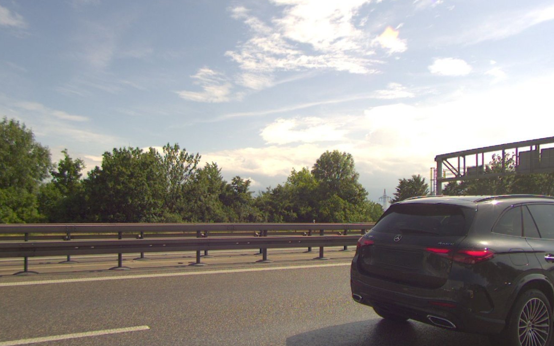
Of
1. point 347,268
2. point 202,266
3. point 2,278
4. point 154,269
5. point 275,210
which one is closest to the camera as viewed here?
point 347,268

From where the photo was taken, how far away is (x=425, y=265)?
13.0 ft

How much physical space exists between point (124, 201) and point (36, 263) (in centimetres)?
2453

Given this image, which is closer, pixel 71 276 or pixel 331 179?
pixel 71 276

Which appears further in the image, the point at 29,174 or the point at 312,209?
the point at 312,209

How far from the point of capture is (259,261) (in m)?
10.4

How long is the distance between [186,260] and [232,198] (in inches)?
1247

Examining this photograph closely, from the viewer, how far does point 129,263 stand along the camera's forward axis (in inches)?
382

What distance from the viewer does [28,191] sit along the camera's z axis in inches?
1191

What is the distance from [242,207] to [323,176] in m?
10.7

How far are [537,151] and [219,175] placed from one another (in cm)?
3376

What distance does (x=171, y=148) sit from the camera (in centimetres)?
3896

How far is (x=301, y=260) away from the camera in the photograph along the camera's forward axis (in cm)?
1104

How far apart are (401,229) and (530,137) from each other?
42.2 metres

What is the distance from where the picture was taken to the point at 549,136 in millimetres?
38859

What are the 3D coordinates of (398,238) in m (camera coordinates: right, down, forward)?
(1.22, 0.64, 4.26)

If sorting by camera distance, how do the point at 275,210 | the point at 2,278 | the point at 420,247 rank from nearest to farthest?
the point at 420,247 → the point at 2,278 → the point at 275,210

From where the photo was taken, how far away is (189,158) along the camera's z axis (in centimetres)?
3836

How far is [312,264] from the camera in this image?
10.4 meters

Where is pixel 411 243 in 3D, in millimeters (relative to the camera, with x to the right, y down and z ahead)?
(1284, 657, 4080)

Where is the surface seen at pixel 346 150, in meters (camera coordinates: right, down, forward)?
(7.90, -2.38, 49.27)

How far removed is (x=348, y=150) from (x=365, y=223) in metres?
44.9

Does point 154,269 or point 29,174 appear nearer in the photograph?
point 154,269
